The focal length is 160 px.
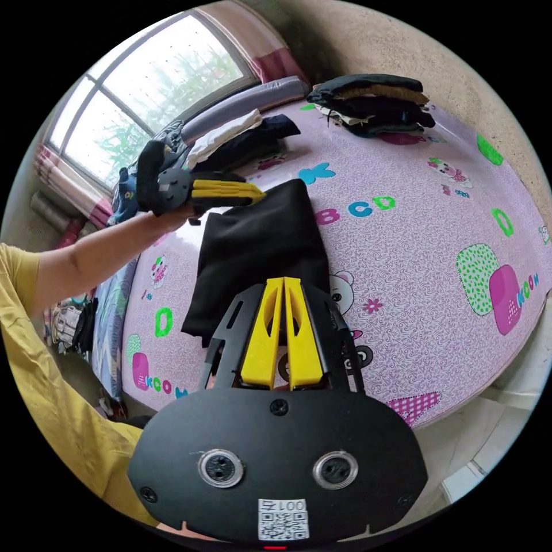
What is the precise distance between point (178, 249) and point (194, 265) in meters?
0.131

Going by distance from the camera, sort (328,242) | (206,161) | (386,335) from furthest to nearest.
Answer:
(206,161), (328,242), (386,335)

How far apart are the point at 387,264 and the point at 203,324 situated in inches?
13.81

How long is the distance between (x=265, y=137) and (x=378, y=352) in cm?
63.6

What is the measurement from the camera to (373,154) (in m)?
0.319

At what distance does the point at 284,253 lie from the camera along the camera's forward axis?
272 millimetres

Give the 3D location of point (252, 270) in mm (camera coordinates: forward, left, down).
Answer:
(288, 45, -20)

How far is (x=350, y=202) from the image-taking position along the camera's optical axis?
29.7 centimetres

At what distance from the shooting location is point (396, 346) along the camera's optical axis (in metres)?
0.186

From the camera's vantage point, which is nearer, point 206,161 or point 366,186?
point 366,186

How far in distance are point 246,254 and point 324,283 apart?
149mm

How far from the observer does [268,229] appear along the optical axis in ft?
0.961

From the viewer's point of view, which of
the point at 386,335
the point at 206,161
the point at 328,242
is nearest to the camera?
the point at 386,335

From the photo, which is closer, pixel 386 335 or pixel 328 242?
pixel 386 335

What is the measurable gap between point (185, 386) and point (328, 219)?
479mm

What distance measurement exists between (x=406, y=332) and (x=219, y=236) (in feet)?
1.263

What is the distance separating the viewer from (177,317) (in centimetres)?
36.6

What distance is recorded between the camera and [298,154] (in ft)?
1.374

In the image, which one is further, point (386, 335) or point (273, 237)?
point (273, 237)

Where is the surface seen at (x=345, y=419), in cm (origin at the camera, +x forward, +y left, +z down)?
(3.9, -2.3, 4.5)

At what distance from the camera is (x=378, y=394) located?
0.170m

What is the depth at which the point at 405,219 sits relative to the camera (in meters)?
0.240

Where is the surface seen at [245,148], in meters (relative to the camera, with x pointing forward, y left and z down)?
(0.432, 0.108, -0.448)
